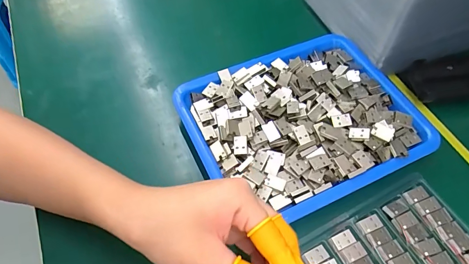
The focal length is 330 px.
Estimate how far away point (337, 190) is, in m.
0.312
